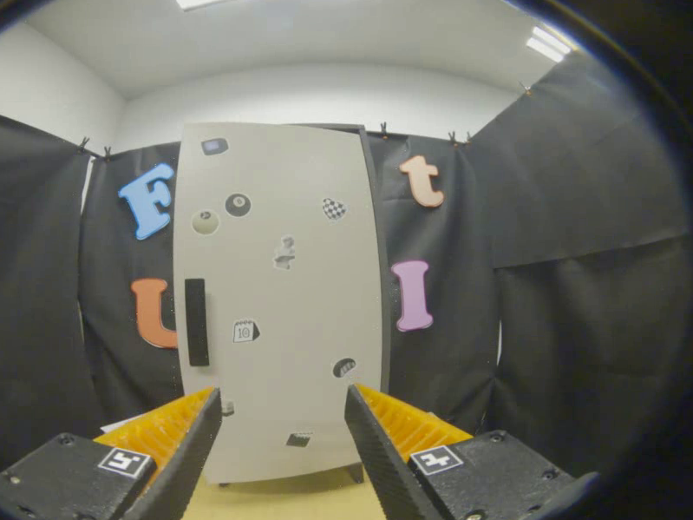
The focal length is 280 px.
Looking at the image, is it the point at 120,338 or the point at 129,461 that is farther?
the point at 120,338

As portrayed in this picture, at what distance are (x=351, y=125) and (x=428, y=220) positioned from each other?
2.287 feet

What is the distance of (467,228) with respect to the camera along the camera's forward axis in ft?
3.899

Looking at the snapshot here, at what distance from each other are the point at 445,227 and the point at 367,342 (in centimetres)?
86.0

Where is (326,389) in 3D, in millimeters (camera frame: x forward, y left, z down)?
(415, 23, 237)

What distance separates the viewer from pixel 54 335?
591 mm

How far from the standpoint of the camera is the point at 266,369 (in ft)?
1.225

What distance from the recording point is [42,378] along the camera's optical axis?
46.7cm

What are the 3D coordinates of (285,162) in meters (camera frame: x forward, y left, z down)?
(0.446, 0.093, -0.189)

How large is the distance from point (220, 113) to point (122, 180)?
0.807 m

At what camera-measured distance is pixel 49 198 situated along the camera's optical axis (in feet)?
2.105

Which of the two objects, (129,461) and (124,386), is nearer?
(129,461)

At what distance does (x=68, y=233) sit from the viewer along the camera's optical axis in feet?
2.444

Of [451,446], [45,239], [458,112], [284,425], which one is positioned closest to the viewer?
[451,446]

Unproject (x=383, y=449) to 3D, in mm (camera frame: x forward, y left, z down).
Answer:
(87, -20, 82)

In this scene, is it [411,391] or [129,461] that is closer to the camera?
[129,461]

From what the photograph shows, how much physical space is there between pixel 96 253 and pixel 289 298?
1.008 meters

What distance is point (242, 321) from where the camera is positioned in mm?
368

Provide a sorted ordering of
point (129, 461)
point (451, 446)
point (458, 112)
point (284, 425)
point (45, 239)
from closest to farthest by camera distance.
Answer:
point (129, 461)
point (451, 446)
point (284, 425)
point (45, 239)
point (458, 112)

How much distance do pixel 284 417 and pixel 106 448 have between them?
0.386m

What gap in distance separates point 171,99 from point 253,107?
68.4 cm

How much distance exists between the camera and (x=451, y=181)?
1.215 metres

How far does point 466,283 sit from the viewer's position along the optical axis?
115.0 centimetres
